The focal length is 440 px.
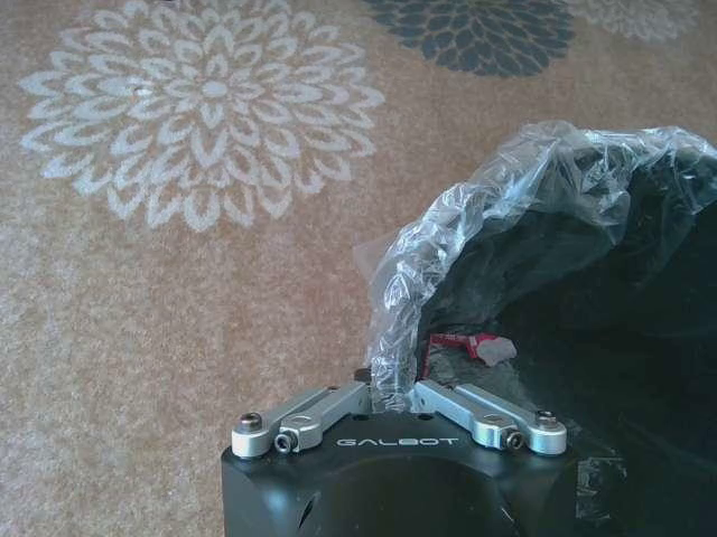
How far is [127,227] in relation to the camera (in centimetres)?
47.5

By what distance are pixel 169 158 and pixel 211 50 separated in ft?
0.654

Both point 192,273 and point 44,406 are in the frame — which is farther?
point 192,273

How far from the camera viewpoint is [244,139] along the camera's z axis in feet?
1.815

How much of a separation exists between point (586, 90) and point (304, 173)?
486 mm

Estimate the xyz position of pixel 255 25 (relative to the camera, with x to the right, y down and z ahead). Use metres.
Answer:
(-0.156, -0.373, 0.653)

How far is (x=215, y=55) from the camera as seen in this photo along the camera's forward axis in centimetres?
61.2

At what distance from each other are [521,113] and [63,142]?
60.7 cm

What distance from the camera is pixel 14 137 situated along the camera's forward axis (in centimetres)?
50.5

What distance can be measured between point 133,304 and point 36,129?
26.6 cm

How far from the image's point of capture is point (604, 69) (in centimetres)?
72.4

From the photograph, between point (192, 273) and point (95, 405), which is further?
point (192, 273)

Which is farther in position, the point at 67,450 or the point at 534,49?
the point at 534,49

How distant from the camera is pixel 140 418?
0.393 meters

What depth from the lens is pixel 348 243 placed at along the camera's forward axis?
50.7 centimetres

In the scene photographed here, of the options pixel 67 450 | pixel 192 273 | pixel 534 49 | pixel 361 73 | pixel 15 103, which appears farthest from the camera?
pixel 534 49

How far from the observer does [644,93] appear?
28.03 inches

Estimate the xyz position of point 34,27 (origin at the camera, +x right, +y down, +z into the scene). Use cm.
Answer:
(-43.6, -33.2, 58.6)

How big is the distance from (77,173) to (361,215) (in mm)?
326

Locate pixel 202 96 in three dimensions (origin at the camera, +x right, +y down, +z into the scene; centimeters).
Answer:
(-20.7, -23.4, 57.5)

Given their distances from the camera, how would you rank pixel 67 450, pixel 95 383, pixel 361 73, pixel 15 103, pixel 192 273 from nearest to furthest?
pixel 67 450
pixel 95 383
pixel 192 273
pixel 15 103
pixel 361 73

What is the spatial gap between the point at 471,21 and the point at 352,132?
1.120 ft

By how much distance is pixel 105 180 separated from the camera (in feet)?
1.632
